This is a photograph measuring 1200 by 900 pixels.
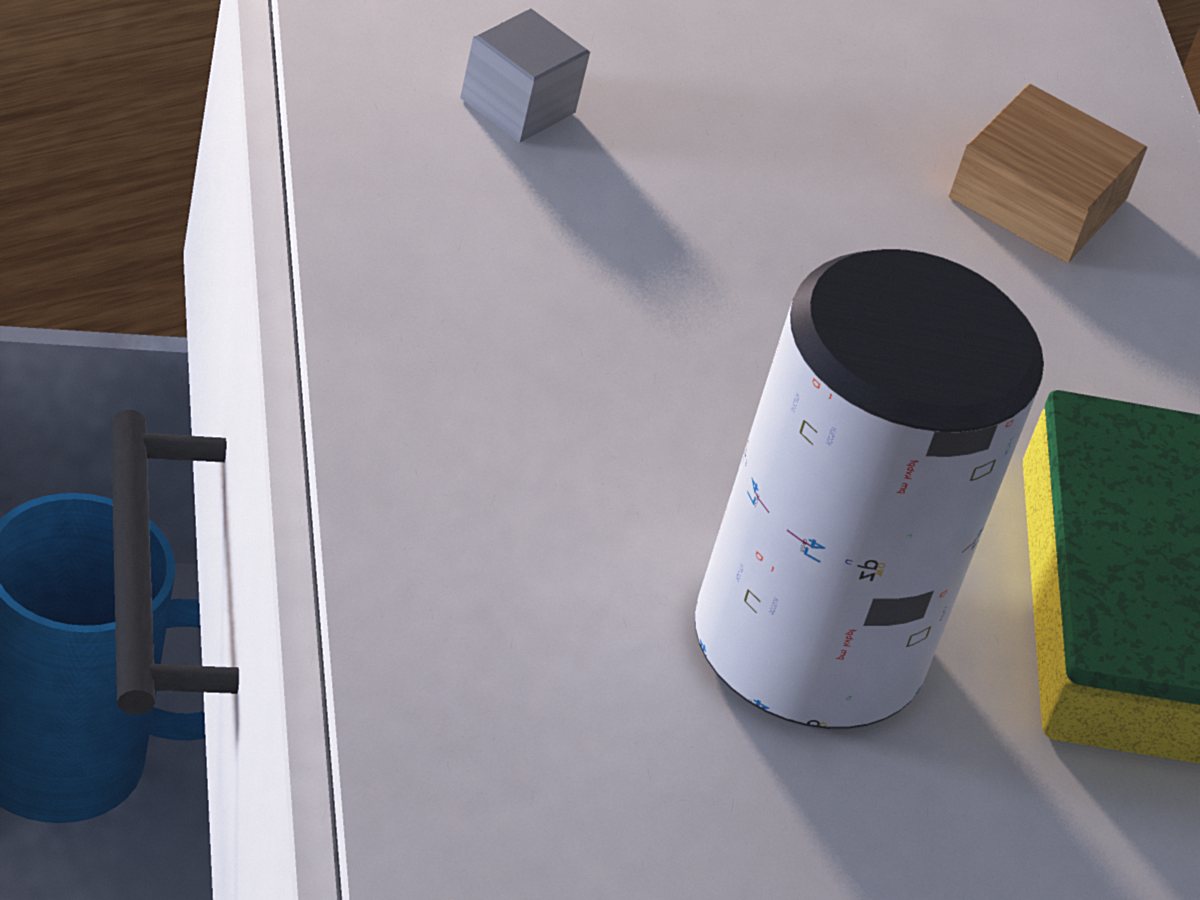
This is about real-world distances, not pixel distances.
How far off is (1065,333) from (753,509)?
0.210 meters

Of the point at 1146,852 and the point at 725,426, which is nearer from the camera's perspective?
the point at 1146,852

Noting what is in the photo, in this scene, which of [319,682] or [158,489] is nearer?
[319,682]

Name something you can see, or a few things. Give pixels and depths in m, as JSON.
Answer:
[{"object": "can", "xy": [865, 485], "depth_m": 0.859}, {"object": "mug", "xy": [73, 667], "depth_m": 1.180}]

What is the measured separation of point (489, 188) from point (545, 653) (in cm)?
19.2

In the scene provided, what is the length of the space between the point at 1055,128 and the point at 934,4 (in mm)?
97

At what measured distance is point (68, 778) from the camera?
122.2cm

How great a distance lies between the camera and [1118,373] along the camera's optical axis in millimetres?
1057

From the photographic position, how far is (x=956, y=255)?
108.3cm

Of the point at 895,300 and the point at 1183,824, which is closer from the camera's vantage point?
the point at 895,300

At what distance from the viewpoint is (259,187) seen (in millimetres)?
1057

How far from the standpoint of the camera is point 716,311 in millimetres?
1041

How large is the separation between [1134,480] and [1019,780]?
0.103 m

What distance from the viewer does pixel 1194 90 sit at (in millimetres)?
3312

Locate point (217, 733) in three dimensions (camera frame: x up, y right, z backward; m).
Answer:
(-0.087, -0.117, -1.050)

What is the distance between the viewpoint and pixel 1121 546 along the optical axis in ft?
3.140

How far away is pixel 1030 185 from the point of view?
108.2cm

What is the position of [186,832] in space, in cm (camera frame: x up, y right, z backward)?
(-13.9, -15.1, -124.7)
